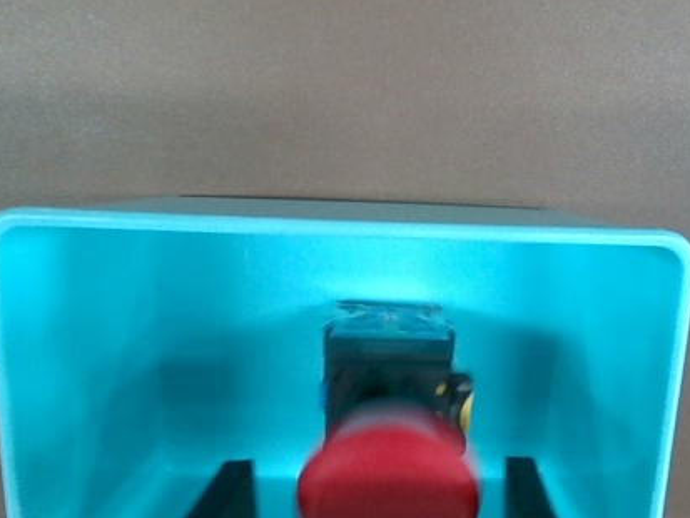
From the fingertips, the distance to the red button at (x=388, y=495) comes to 41 millimetres.
